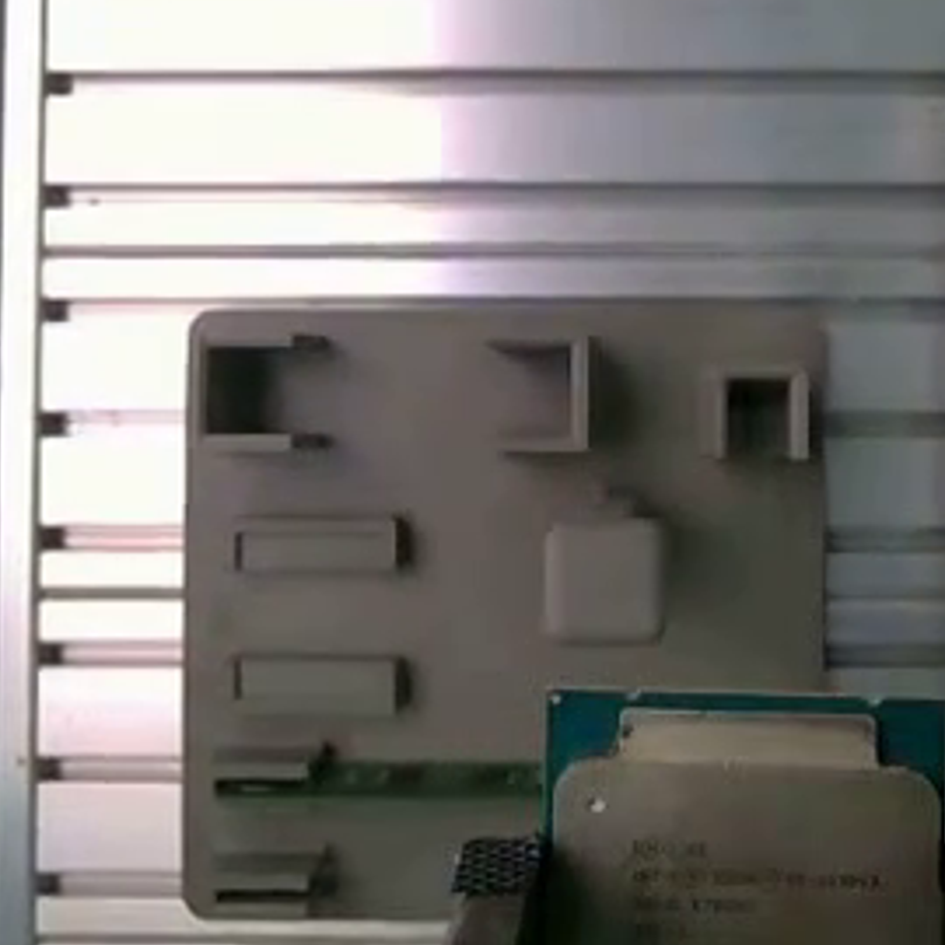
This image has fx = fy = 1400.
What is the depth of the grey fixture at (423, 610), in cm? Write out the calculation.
Real size ≈ 21.7 cm
Opposite edges: (187, 610), (820, 610)
Apparent size = 820 - 187 = 633 px
Depth = focal length × real size / apparent size = 1400 × 21.7 / 633 = 48.0 cm
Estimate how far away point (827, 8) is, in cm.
48.9
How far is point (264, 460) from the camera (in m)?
0.48
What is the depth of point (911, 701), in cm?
16.7
